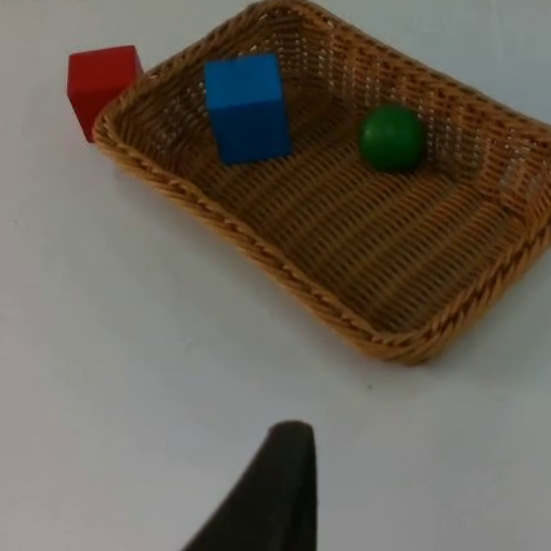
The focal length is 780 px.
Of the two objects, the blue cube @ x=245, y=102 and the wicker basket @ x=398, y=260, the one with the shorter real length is the blue cube.
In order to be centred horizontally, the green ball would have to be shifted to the left.
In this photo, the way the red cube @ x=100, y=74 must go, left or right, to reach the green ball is right.
